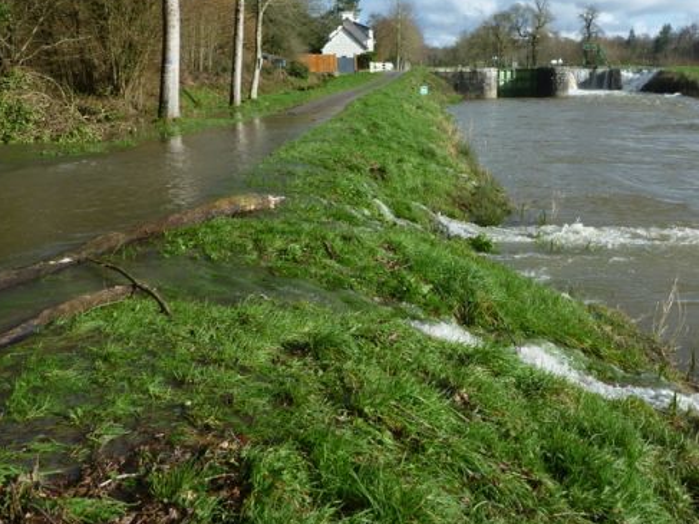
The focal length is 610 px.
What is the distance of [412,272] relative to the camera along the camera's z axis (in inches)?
253

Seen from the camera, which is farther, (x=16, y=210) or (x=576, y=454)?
(x=16, y=210)

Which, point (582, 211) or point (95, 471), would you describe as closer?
point (95, 471)

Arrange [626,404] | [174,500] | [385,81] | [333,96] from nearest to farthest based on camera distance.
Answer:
[174,500], [626,404], [333,96], [385,81]

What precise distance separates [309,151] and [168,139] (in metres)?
4.54

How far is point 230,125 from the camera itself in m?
17.4

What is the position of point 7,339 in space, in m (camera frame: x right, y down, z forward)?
(-2.10, 0.47, 3.87)

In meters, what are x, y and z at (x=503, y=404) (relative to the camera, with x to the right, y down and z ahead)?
(1.00, 0.92, 3.96)

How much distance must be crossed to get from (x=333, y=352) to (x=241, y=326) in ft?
2.23

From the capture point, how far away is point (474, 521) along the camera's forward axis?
9.42ft

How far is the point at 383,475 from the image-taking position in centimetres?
287

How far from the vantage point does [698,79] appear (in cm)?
4973

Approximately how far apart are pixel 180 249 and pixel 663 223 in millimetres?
9345

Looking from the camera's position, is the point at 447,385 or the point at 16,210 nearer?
the point at 447,385

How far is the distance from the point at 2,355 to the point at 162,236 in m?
2.71

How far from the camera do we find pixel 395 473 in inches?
117

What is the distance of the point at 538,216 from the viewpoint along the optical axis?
11808 millimetres

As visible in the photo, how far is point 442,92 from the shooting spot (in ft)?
176

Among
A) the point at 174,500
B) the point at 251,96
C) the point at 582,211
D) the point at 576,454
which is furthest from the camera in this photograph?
the point at 251,96

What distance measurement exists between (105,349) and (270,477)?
151 centimetres

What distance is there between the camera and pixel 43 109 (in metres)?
13.6

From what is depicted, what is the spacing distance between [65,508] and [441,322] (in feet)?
12.6

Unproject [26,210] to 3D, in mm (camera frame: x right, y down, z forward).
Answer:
(-3987, -648, 7695)
